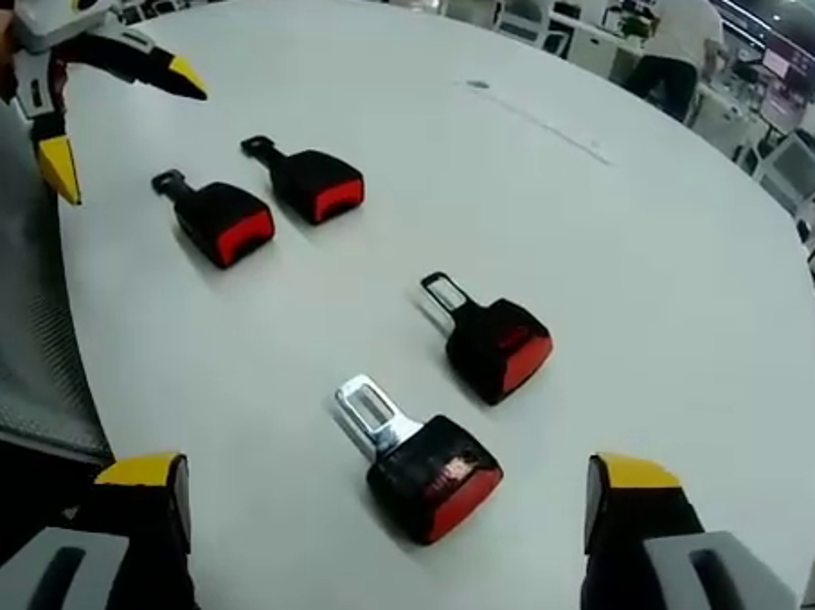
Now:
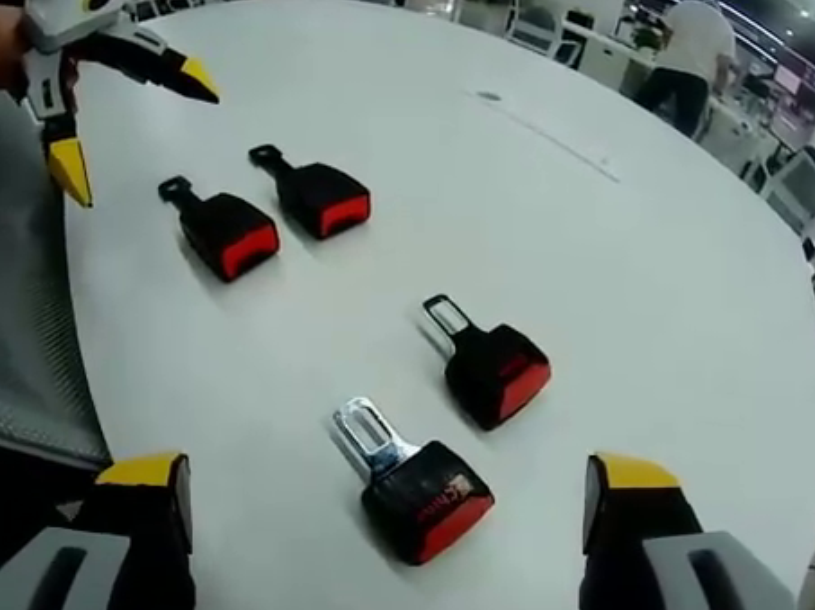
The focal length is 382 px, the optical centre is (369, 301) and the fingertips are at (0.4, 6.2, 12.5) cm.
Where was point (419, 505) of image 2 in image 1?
[426, 481]
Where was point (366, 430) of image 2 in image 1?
[368, 408]
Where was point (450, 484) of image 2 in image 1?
[457, 459]
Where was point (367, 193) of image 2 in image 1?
[361, 177]
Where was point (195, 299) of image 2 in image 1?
[191, 287]
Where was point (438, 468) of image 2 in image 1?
[444, 443]
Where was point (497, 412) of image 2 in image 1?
[500, 385]
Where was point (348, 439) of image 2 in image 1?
[350, 418]
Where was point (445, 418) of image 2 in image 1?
[448, 392]
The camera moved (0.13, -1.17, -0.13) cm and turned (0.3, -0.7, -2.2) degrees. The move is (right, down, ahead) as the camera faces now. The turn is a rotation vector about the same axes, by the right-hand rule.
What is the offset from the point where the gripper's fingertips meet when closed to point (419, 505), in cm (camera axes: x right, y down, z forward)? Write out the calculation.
Match in image 1: (426, 481)
Lens distortion: too large to triangulate
Estimated depth ≈ 15.4 cm
Right of the camera ≈ 2.2 cm
Down from the camera ≈ 9.2 cm
Offset = (right, down, depth) - fingertips = (2.2, 9.2, 15.4) - (0.4, 6.2, 12.5) = (1.8, 3.0, 2.9) cm
Between the fingers? no
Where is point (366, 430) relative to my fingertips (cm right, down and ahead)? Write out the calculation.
Match in image 1: (368, 408)
Lens distortion: too large to triangulate
Estimated depth ≈ 19.8 cm
Right of the camera ≈ -0.2 cm
Down from the camera ≈ 7.0 cm
Offset = (right, down, depth) - fingertips = (-0.2, 7.0, 19.8) - (0.4, 6.2, 12.5) = (-0.6, 0.8, 7.3) cm
Between the fingers? no
